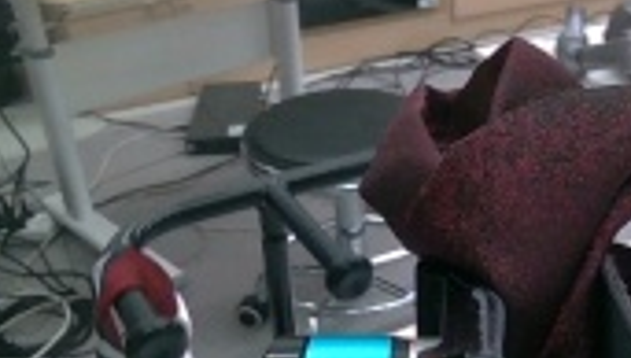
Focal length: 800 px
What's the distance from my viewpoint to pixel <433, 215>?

4.1 inches

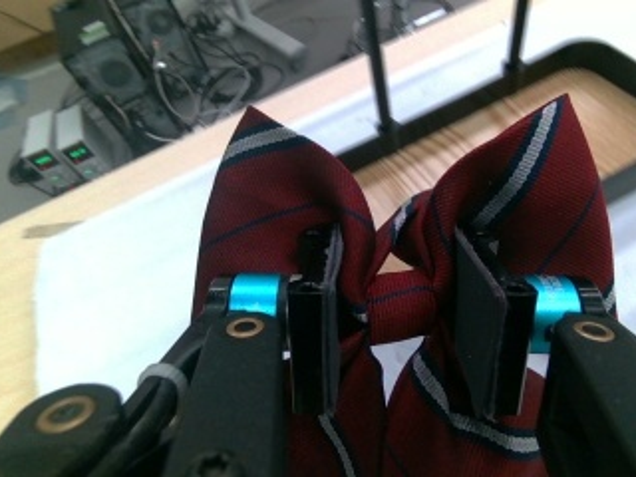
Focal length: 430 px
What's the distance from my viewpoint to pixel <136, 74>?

50.0 inches

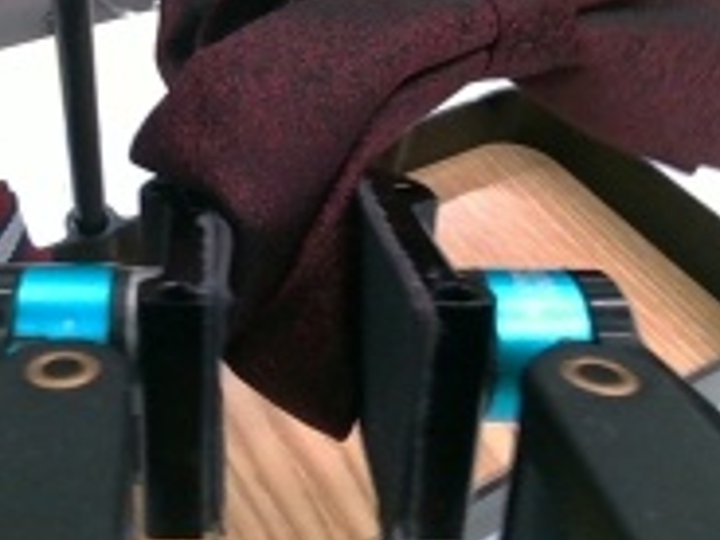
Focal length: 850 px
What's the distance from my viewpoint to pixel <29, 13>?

53.0 inches

